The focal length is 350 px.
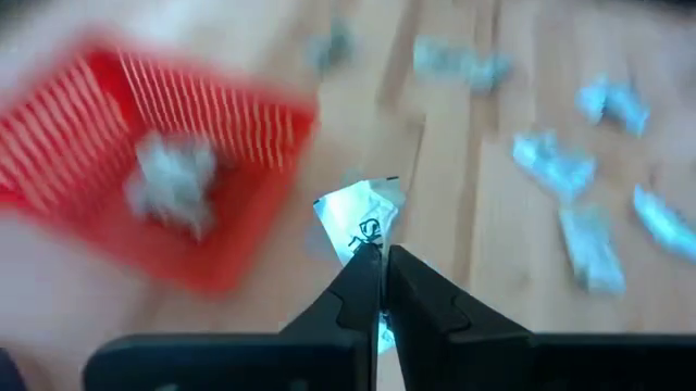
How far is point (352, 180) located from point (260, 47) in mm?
154

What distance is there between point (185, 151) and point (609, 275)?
25.8 centimetres

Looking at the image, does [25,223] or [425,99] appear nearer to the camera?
[25,223]

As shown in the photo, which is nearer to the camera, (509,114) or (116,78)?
(116,78)

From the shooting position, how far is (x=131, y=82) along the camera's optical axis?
8.76 inches

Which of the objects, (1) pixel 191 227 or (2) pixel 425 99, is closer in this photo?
(1) pixel 191 227

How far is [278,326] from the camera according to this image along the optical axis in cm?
18.6

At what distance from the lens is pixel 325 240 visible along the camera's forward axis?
8.41 inches

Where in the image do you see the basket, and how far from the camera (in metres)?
(163,186), 0.186 metres

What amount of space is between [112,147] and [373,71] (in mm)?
202

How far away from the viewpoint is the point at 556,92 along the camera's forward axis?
302 millimetres

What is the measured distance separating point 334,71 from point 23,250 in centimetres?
23.7

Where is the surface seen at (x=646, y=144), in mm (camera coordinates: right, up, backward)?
(237, 43, -279)

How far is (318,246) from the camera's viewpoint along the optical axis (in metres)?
0.21

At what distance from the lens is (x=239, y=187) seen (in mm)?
223

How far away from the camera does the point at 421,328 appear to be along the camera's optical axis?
0.07 m

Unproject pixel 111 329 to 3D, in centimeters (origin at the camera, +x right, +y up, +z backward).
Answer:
(-12.2, -6.7, -17.8)

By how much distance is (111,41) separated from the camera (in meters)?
0.21
